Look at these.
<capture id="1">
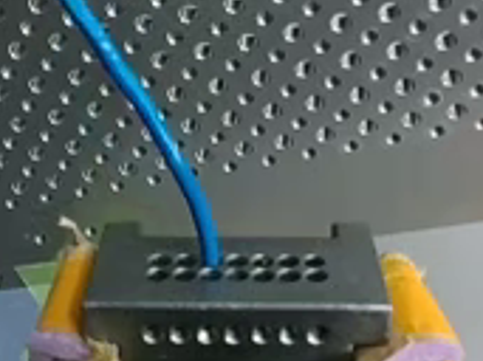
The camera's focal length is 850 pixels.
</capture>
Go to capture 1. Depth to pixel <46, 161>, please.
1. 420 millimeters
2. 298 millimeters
1.
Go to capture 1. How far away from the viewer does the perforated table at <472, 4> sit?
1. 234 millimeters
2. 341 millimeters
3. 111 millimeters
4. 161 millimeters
2.
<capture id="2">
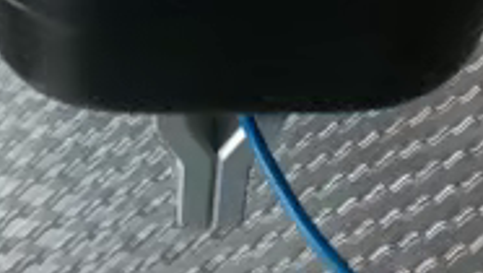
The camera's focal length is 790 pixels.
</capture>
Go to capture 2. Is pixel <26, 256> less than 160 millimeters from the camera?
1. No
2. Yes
1.
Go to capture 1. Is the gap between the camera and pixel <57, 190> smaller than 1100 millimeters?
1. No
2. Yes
2.
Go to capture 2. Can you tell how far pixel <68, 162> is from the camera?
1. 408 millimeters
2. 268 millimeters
1.
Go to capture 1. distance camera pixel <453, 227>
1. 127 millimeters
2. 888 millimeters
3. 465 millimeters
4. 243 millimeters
3.
